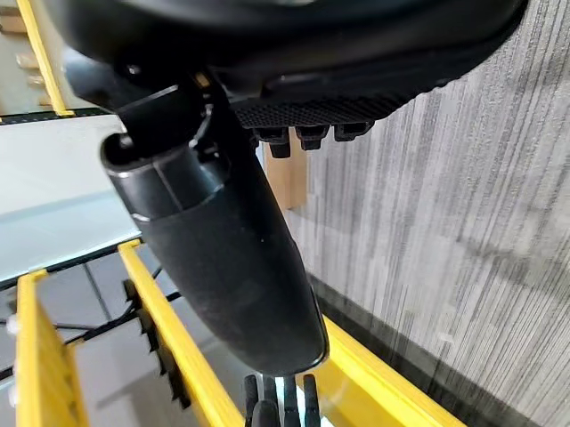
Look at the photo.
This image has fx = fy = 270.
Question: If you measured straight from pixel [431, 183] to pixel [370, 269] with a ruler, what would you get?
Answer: Approx. 0.344 metres

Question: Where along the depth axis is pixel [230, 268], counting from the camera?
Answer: Approx. 0.076 metres

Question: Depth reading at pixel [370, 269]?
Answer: Approx. 0.887 metres

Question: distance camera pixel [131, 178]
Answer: Approx. 0.061 metres

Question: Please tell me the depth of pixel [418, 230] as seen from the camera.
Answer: Approx. 0.726 metres

